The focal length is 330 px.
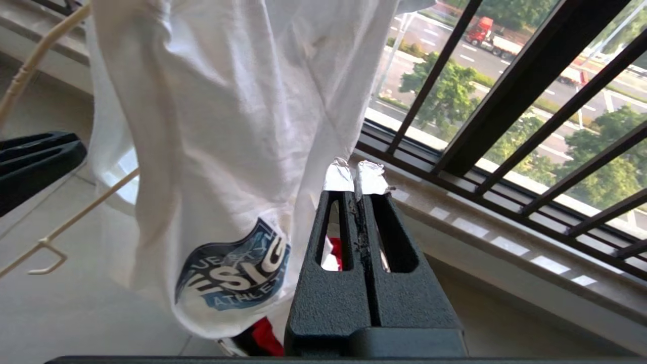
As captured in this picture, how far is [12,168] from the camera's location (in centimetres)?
16.8

